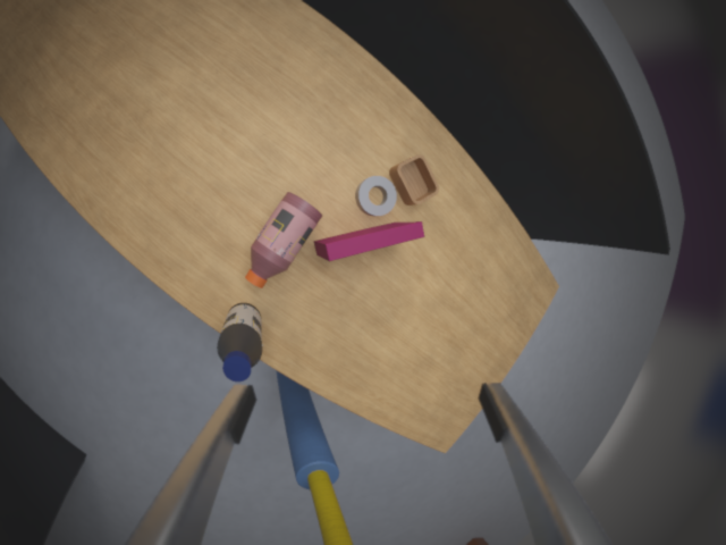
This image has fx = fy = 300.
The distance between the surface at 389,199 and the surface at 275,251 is 19.9 cm.
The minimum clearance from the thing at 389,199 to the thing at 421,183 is 1.1 cm.
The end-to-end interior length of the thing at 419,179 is 6.2 cm.
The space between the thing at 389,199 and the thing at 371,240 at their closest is 1.6 cm.
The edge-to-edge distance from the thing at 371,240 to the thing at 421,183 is 3.6 cm.
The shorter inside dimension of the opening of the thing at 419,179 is 4.7 cm.
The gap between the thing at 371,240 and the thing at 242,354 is 12.4 cm.
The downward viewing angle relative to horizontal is 69°.
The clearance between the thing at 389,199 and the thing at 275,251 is 6.5 cm.
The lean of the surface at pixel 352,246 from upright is 90°.
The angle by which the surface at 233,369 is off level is 0°.
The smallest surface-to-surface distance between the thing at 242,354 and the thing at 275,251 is 3.6 cm.
